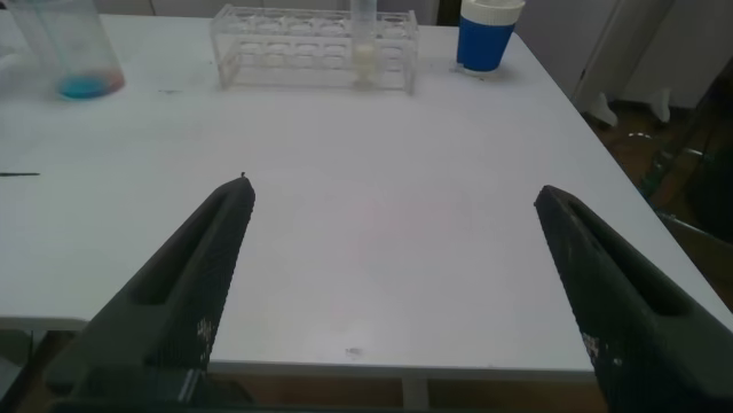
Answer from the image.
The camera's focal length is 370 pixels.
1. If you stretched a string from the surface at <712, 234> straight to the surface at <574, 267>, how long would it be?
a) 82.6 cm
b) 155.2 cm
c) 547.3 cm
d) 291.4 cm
b
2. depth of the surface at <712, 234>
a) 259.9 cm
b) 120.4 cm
b
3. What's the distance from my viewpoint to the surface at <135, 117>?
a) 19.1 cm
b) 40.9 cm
b
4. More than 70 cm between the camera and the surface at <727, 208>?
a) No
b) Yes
b
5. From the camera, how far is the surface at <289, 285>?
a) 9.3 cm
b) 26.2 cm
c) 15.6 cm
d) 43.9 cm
b
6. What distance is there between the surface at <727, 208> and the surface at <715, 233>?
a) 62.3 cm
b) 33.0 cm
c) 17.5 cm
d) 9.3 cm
d
